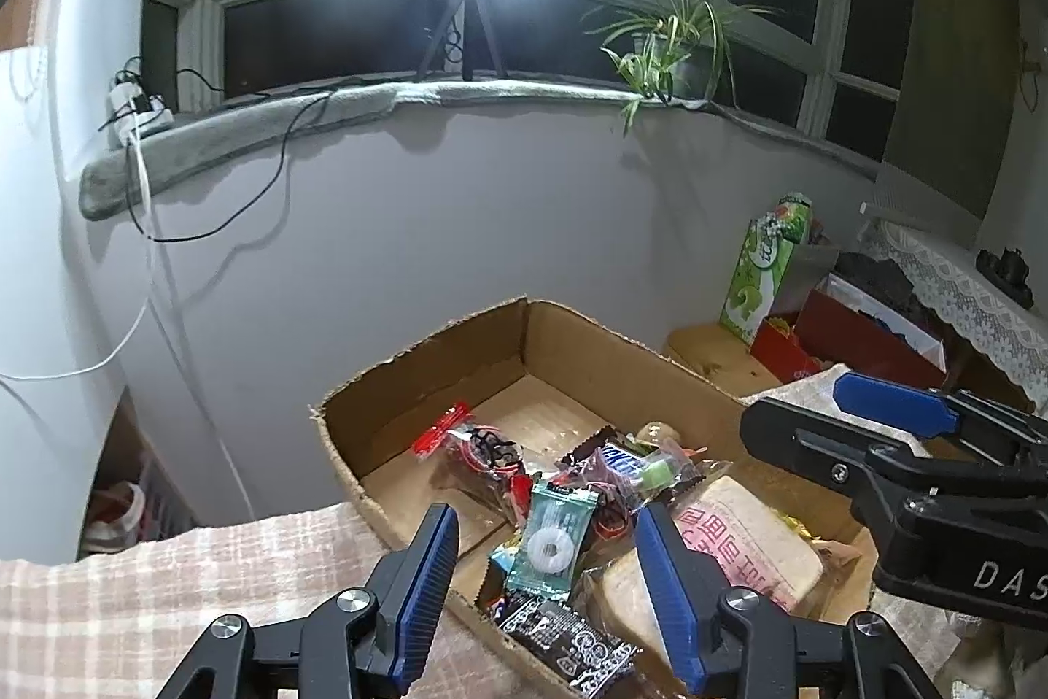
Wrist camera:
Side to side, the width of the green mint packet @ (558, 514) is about 23 mm.
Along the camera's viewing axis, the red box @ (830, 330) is 683 mm out.
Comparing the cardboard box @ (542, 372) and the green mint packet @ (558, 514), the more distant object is the cardboard box.
